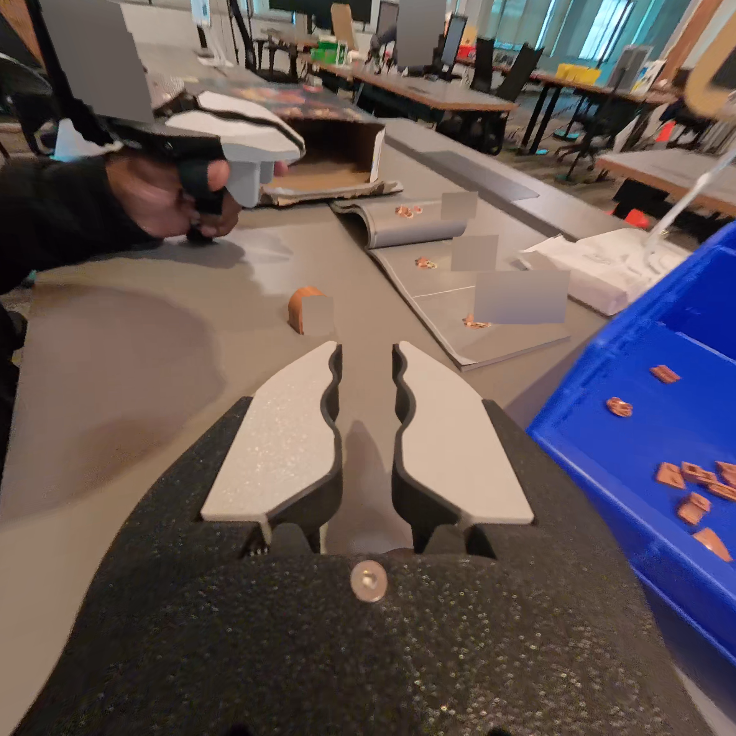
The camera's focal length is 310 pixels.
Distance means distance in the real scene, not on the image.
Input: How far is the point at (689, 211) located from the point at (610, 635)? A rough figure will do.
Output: about 188 centimeters
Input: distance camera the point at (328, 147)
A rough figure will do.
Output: about 59 centimeters
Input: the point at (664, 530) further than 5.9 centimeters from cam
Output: yes
